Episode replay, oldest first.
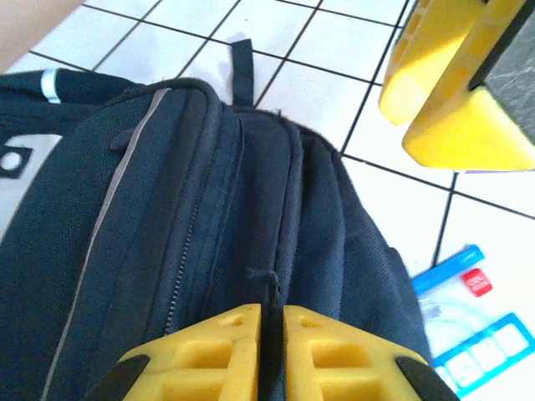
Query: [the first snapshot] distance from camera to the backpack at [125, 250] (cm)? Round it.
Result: Around 11 cm.
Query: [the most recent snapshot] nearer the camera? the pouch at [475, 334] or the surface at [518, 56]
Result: The surface at [518, 56] is nearer.
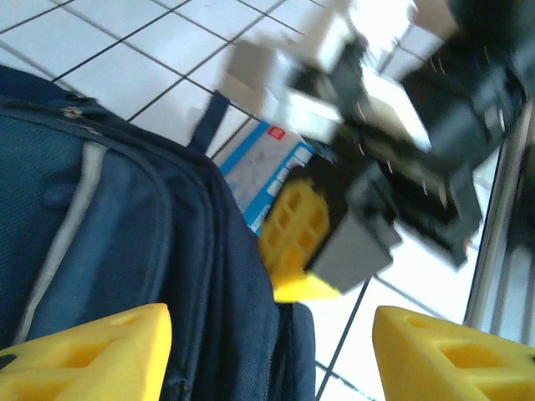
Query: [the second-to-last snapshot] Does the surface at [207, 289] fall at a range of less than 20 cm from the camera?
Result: Yes
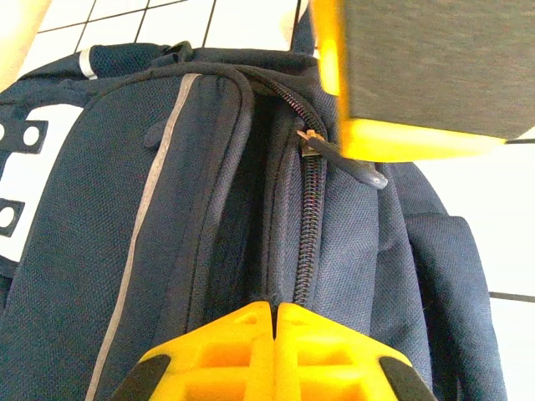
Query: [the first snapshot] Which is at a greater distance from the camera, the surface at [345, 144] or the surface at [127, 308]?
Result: I think the surface at [345, 144].
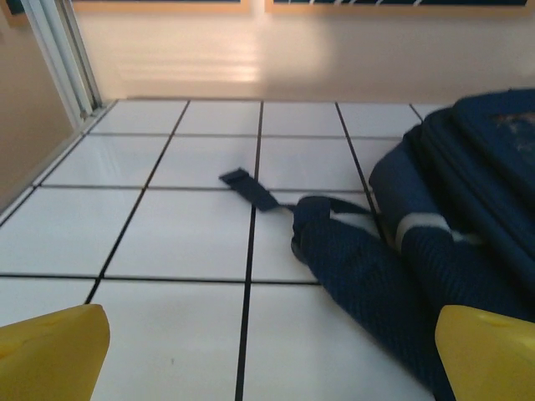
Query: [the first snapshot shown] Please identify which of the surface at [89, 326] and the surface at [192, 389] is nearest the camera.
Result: The surface at [192, 389] is nearer.
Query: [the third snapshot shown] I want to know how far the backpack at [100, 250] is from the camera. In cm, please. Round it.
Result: The camera is 16 cm from the backpack at [100, 250].
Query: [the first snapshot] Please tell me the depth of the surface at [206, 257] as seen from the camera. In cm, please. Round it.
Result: Its depth is about 11 cm.
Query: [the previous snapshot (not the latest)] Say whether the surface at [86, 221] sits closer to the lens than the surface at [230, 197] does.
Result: No
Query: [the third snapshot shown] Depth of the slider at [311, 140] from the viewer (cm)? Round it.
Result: The depth is 12 cm.
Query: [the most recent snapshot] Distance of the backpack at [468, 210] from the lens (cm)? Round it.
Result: 20 cm, roughly.
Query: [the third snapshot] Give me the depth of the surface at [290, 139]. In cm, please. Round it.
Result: It's about 12 cm away.
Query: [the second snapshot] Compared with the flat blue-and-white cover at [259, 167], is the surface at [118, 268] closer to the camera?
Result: Yes
